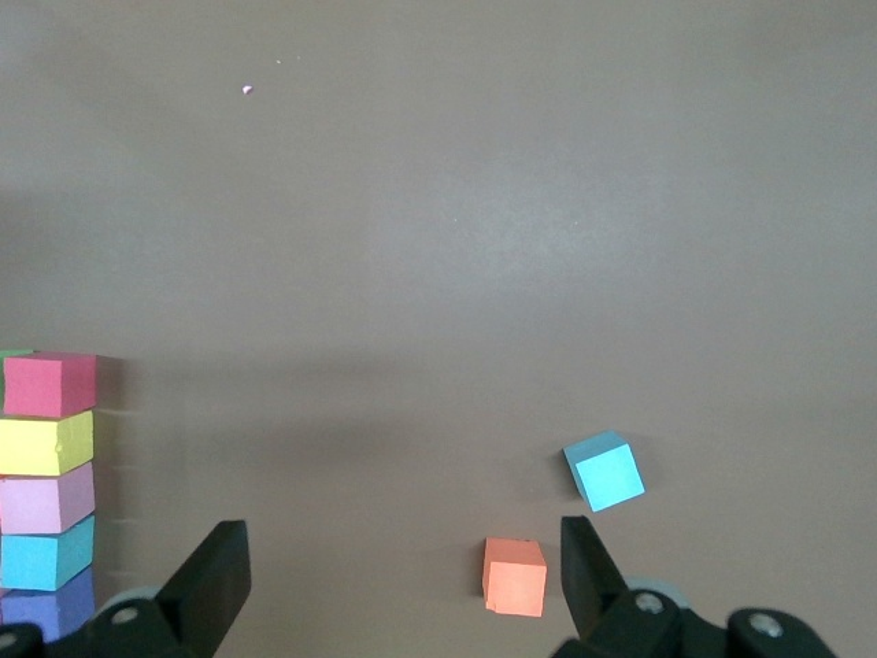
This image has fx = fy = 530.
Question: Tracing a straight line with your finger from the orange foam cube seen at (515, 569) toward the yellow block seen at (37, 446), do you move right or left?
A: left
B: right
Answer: A: left

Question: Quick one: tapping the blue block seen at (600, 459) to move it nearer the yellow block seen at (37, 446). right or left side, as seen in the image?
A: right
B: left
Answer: A: right

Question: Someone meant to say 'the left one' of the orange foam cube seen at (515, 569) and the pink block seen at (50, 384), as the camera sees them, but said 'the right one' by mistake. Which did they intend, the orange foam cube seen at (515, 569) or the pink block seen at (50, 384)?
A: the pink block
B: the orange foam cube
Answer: A: the pink block

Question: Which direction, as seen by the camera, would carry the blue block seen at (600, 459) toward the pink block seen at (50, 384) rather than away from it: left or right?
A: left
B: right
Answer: A: left

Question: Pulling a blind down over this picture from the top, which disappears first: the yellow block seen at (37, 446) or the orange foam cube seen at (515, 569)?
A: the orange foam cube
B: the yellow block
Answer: B: the yellow block

